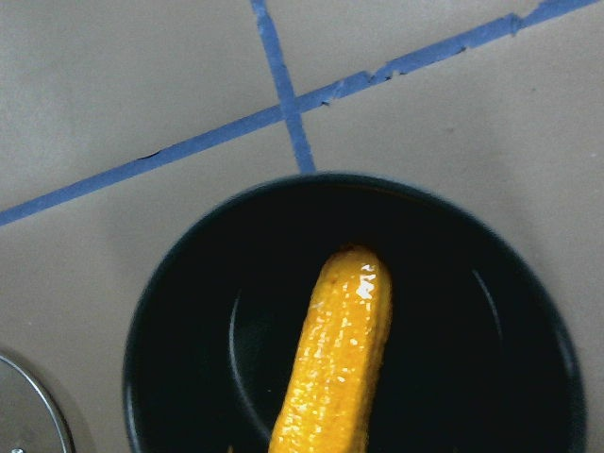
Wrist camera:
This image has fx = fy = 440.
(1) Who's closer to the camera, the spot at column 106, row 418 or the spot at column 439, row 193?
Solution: The spot at column 439, row 193.
